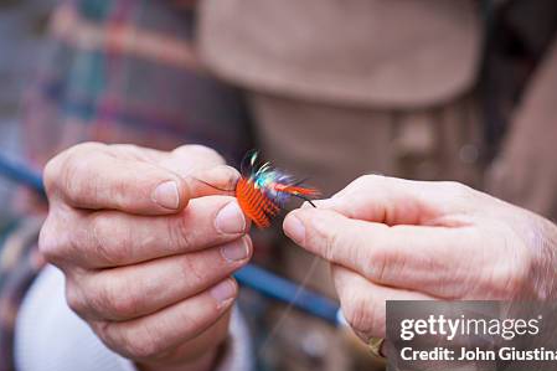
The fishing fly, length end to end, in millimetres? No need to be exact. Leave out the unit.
50
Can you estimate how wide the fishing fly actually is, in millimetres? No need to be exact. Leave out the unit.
27
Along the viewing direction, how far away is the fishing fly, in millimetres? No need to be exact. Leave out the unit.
529
